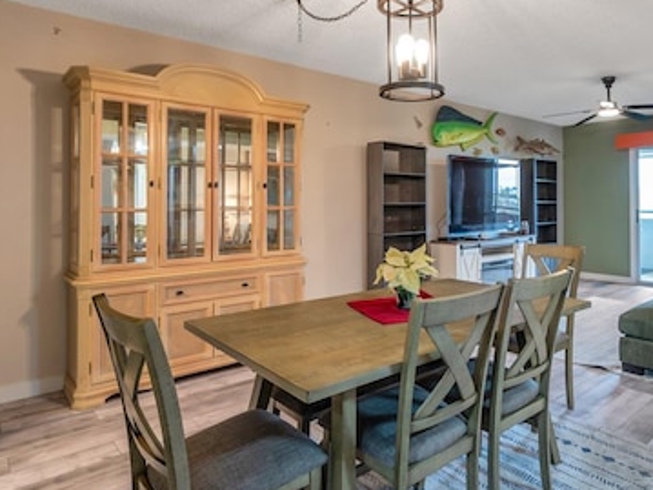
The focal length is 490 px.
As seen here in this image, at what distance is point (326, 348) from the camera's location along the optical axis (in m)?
1.77

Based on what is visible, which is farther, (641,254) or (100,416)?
(641,254)

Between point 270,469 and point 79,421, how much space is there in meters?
2.02

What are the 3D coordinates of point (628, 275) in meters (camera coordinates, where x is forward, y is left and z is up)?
(6.32, -4.28, -0.46)

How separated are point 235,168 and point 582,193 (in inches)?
212

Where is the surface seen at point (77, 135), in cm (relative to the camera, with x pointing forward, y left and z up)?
(335, 148, 69)

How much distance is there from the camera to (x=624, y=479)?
6.69 ft

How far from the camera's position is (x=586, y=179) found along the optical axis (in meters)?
6.69

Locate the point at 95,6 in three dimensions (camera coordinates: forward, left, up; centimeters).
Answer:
(331, 140, 151)

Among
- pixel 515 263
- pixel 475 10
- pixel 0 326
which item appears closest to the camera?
pixel 475 10

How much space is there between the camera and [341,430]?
1.59 meters

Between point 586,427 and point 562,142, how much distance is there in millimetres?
5553

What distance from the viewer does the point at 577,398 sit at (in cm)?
288

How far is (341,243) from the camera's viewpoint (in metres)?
4.79

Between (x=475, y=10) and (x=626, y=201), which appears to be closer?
(x=475, y=10)

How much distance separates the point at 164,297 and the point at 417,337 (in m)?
2.45

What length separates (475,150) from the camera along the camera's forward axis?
18.9 ft

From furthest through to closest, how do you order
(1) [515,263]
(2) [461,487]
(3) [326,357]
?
1. (1) [515,263]
2. (2) [461,487]
3. (3) [326,357]

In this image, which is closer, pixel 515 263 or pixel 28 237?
pixel 28 237

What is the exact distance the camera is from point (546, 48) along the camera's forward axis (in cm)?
353

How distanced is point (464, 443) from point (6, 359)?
9.67 feet

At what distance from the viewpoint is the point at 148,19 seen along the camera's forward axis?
137 inches

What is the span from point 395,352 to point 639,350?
2.38 m
